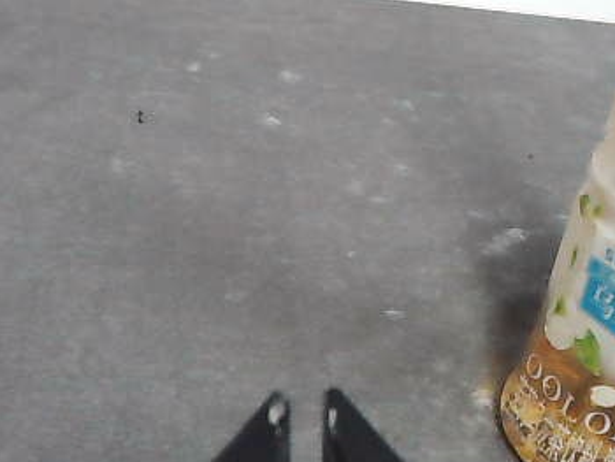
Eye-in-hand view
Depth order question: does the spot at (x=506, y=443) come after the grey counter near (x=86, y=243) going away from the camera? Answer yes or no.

No.

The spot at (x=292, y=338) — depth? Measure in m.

About 0.317 m.

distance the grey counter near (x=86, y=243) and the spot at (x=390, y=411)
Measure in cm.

About 15.1 cm.

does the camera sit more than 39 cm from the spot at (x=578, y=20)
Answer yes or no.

Yes.

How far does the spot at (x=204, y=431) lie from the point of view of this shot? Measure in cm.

About 27.0 cm.

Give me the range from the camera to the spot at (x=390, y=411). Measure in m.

About 0.291 m.

